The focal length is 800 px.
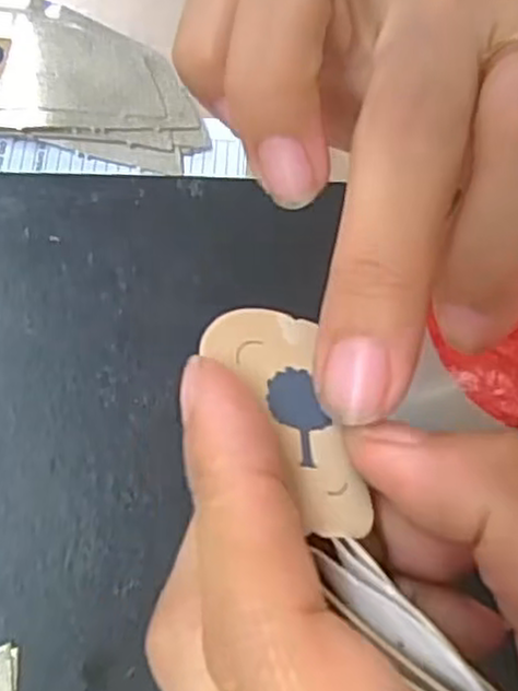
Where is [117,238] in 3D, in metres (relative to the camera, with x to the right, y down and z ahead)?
(-0.064, -0.049, 0.348)

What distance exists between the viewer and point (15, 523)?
310 mm

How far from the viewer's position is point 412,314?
131mm

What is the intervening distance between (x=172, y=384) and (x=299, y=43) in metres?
0.215

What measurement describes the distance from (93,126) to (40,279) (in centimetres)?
8.6

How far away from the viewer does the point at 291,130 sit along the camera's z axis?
0.136 meters

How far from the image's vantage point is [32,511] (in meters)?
0.312

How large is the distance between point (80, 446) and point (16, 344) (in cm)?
5.1

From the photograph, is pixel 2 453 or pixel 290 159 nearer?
pixel 290 159

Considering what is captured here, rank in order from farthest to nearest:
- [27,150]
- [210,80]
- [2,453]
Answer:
[27,150] → [2,453] → [210,80]

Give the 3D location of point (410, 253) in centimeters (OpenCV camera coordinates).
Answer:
(2.4, -1.6, 13.1)

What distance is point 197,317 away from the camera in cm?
34.3

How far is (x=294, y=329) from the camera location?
144 millimetres

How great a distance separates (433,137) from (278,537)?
6.8 centimetres

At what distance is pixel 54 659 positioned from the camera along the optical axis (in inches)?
11.75

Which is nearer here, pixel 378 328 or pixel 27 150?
pixel 378 328

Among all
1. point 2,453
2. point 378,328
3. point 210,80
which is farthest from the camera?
point 2,453

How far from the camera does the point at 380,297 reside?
0.130 meters

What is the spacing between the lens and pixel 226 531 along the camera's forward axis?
0.108 metres

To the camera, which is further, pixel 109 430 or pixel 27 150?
pixel 27 150

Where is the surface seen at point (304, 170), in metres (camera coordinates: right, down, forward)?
(0.008, -0.032, 0.141)

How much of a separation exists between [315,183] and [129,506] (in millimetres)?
205

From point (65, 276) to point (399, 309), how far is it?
0.238 meters
